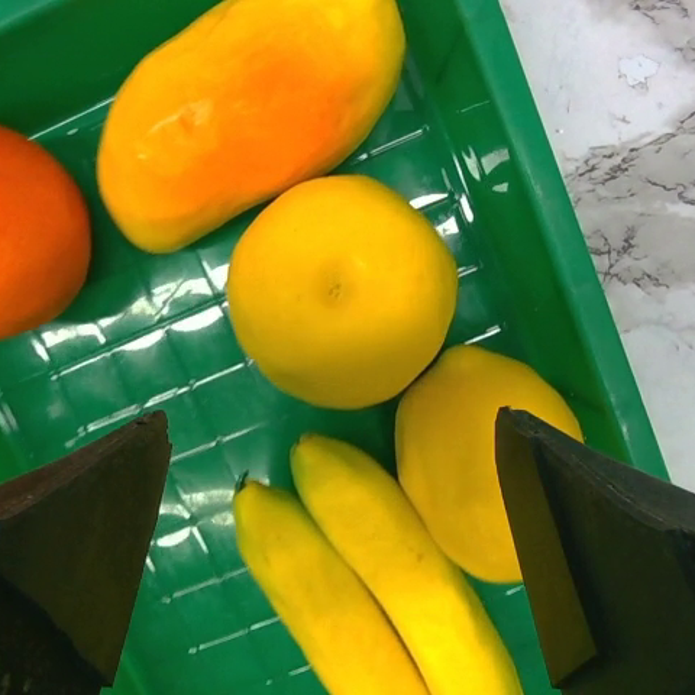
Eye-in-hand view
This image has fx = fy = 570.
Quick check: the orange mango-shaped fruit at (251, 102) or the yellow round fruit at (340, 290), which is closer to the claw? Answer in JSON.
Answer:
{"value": "yellow round fruit"}
